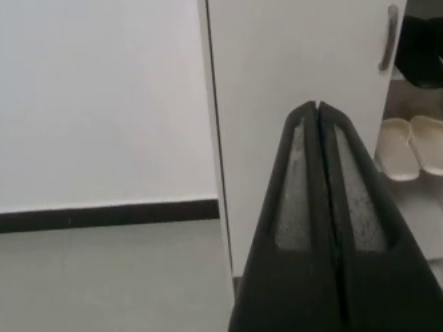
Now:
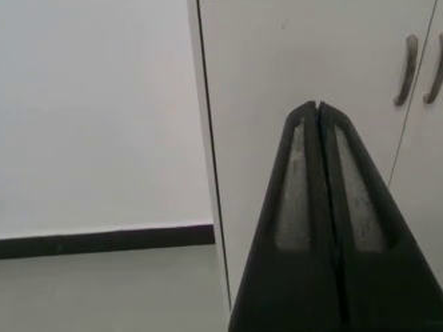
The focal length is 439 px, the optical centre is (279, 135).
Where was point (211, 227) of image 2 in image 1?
[215, 202]
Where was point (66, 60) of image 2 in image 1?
[80, 39]
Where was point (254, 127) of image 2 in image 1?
[253, 89]
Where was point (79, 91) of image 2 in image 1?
[92, 68]
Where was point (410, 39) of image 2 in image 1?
[391, 8]
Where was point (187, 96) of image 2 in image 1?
[192, 73]
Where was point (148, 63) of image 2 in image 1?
[156, 41]
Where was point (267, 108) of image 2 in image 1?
[265, 72]
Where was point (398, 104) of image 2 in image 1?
[382, 69]
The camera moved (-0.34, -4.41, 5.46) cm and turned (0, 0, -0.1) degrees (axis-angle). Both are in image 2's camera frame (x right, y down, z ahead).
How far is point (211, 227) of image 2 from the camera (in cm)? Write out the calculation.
In image 1: (215, 202)
Lens distortion: small
With the camera's turn undone = (215, 202) rotated by (0, 0, 0.1) degrees = (215, 202)
Disparity in y = 202 - 227 = -25 px
Pixels from centre = 202 - 135 = 67 px
Depth = (focal length × move down - pixels from centre × move ahead) / disparity = (439 × (-4.41) - 67 × 5.46) / (-25) = (-1935.99 - 365.82) / (-25) = -2301.81 / (-25) = 92.1 cm
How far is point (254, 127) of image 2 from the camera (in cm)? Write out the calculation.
In image 1: (253, 89)
Lens distortion: small
With the camera's turn undone = (253, 89) rotated by (0, 0, 0.1) degrees = (253, 89)
Disparity in y = 89 - 127 = -38 px
Pixels from centre = 89 - 135 = -46 px
Depth = (focal length × move down - pixels from centre × move ahead) / disparity = (439 × (-4.41) - (-46) × 5.46) / (-38) = (-1935.99 - (-251.16)) / (-38) = -1684.83 / (-38) = 44.3 cm
